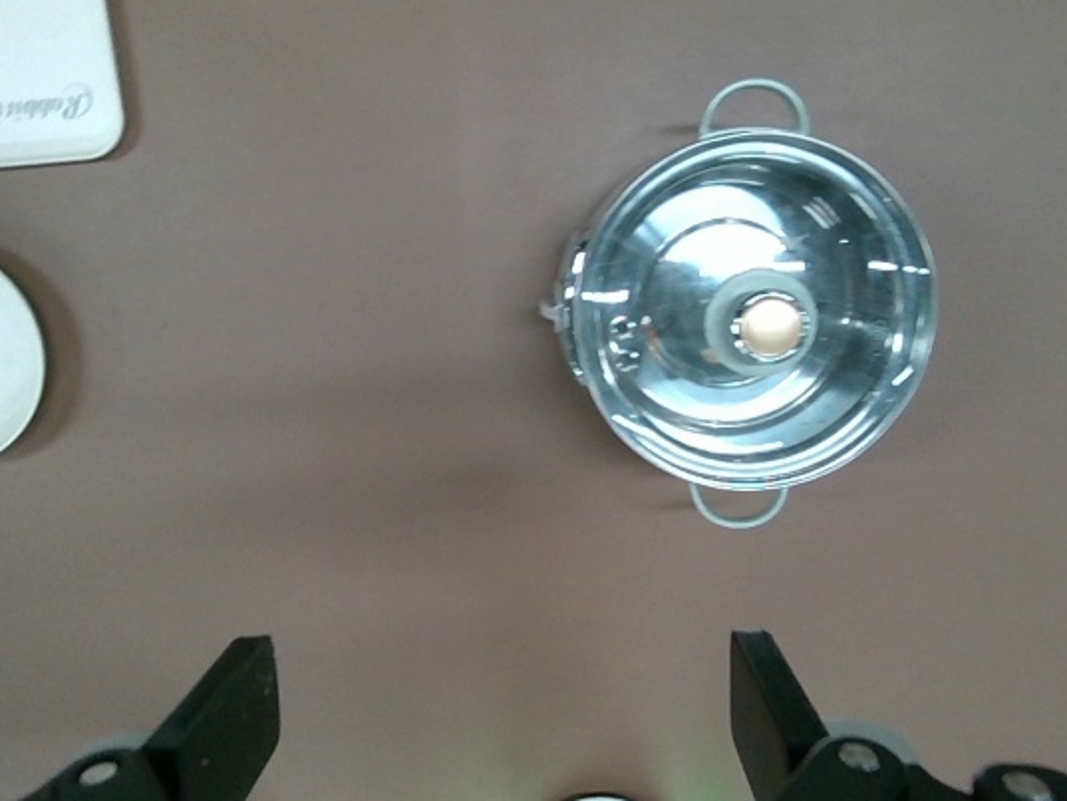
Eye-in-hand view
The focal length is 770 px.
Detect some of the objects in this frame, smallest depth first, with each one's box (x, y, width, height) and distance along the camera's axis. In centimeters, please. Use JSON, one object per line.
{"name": "white round object", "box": [741, 296, 62, 64], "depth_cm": 46.1}
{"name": "silver pot with lid", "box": [542, 80, 396, 449], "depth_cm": 46.2}

